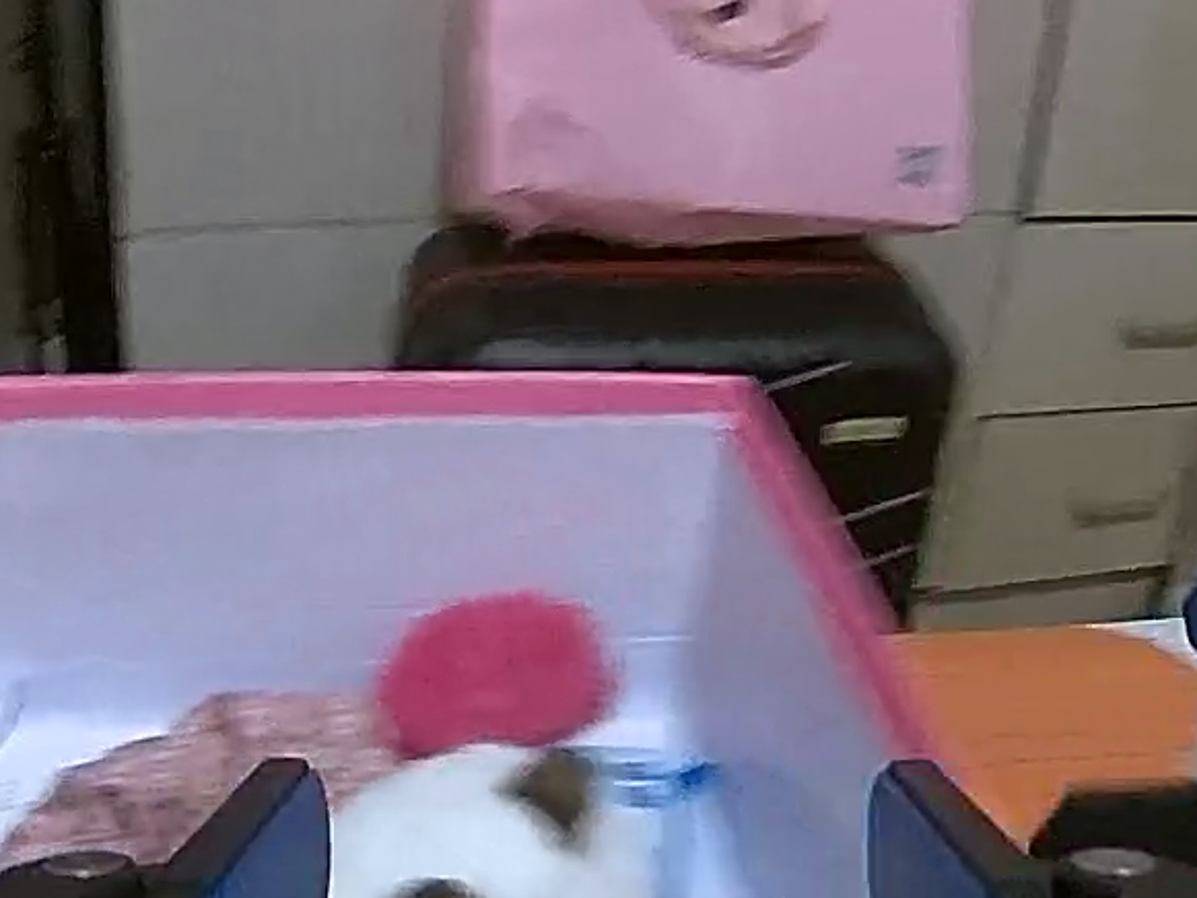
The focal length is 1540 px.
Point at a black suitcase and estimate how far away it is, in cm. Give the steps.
Pixel: (845, 347)
Edge pixels: (478, 227), (938, 459)
Size in pixels = √((938 − 478)² + (459 − 227)²) = 515 px
Actual size ≈ 34.3 cm
Distance from the camera = focal length × actual size / size in pixels = 1540 × 34.3 / 515 = 102.6 cm
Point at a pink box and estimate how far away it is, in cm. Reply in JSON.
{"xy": [66, 561], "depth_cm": 36.9}
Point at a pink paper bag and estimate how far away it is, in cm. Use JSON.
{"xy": [720, 21], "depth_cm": 93.9}
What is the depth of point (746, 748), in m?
0.36
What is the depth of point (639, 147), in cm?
93.8
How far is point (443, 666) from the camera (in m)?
0.36
